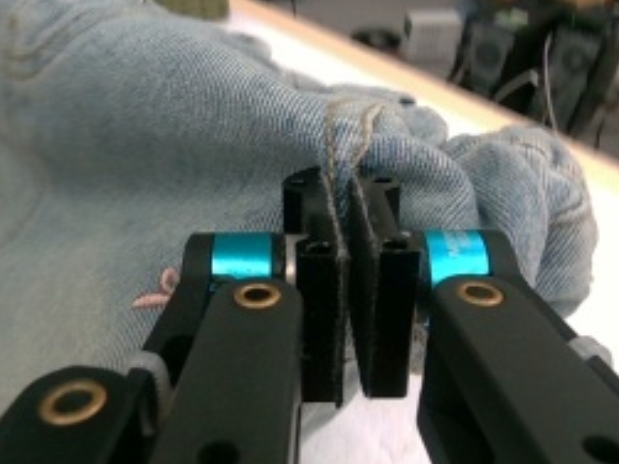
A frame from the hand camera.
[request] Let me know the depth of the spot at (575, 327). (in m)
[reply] Approx. 0.32 m
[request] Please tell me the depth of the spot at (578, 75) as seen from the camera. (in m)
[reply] Approx. 1.60 m
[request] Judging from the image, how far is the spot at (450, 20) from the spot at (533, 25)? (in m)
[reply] Approx. 0.55 m
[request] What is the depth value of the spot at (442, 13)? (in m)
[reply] Approx. 2.07 m
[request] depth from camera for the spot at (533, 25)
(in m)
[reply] Approx. 1.54 m
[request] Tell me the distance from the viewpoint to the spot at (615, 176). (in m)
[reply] Approx. 0.45 m
